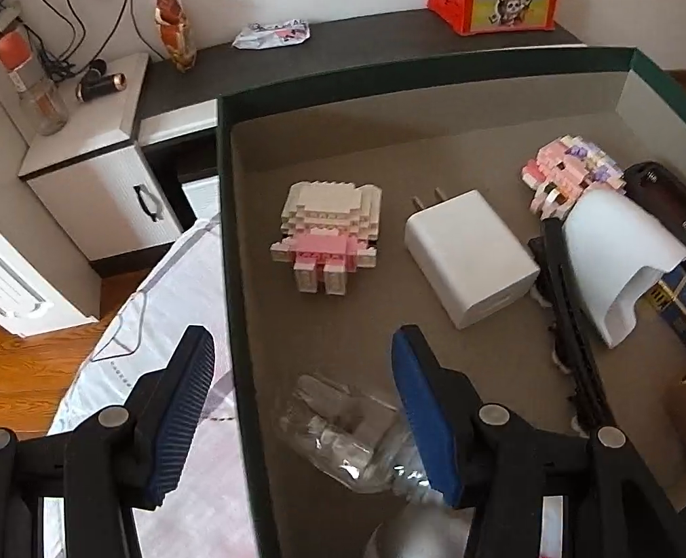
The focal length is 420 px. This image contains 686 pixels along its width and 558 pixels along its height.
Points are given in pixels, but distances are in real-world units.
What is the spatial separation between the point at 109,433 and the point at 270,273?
0.403 feet

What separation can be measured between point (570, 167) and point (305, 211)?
13.7 cm

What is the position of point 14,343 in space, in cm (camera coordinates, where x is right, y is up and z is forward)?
(-95.0, -22.5, 94.4)

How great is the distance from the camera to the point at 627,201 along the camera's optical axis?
14.1 centimetres

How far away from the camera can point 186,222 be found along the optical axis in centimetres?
99.4

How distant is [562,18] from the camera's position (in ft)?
3.655

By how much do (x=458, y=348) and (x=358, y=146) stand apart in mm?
123

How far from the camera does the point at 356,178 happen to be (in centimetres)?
21.7

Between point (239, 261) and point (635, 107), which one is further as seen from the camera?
point (635, 107)

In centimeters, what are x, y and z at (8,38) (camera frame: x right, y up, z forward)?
(-65.7, 45.9, 52.2)

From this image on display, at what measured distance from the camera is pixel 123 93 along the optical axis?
0.785 meters

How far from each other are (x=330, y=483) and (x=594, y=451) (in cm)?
9.6

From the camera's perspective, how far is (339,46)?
0.884 meters

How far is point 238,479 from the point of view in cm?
14.5

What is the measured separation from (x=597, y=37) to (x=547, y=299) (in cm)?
166.4

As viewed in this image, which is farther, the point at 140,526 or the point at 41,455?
the point at 140,526

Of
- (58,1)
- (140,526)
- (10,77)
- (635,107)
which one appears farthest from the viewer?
(58,1)

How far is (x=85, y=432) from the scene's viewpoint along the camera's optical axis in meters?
0.065

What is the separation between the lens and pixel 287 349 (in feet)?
0.546

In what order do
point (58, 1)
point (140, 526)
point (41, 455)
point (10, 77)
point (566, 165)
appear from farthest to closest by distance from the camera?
point (58, 1)
point (10, 77)
point (566, 165)
point (140, 526)
point (41, 455)

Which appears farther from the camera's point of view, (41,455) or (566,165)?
(566,165)

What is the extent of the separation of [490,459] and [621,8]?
5.988 ft

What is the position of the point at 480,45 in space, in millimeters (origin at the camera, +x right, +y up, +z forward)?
(353, 557, 872)
